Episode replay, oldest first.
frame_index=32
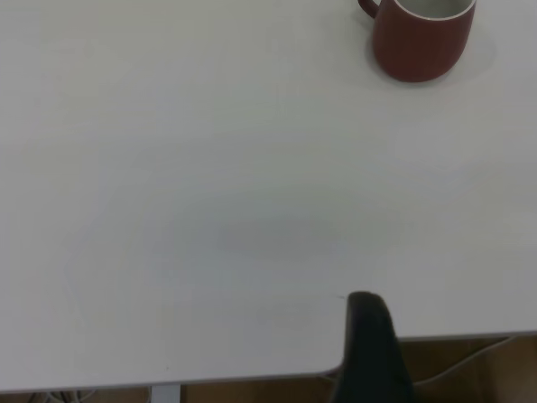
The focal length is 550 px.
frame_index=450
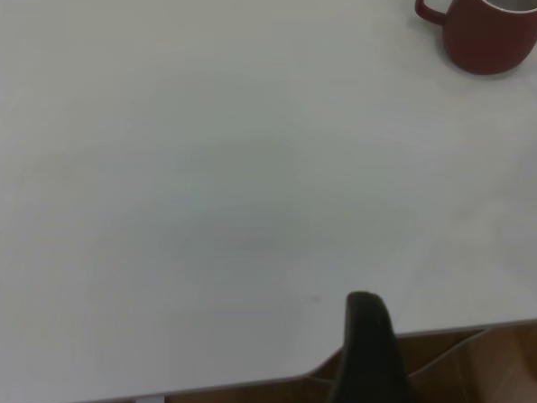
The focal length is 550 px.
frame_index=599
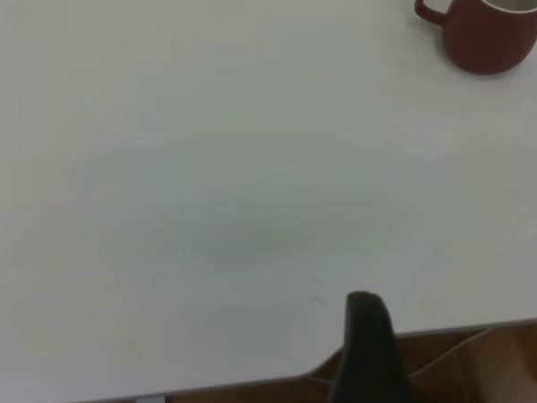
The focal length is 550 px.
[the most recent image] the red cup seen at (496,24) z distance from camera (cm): 52.4
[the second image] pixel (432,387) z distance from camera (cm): 130.3
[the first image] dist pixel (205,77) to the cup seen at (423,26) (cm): 22.3
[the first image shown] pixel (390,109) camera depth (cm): 56.1
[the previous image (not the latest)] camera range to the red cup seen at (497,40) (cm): 53.8
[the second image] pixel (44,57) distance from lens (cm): 59.6
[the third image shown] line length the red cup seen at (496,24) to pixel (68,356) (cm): 48.3
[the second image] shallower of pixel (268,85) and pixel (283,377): pixel (283,377)
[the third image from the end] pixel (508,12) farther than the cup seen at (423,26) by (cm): 10.8
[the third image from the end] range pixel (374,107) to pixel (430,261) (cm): 17.1
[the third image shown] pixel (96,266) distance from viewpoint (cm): 49.2
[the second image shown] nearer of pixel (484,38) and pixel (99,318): pixel (99,318)
